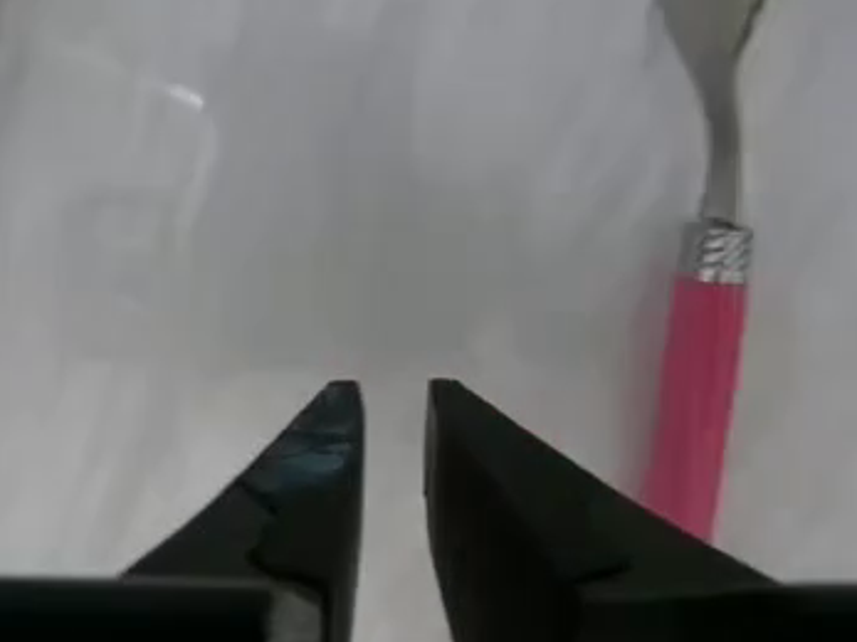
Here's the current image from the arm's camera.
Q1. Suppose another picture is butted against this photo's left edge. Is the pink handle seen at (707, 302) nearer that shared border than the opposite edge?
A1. No

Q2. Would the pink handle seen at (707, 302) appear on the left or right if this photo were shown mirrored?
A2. Left

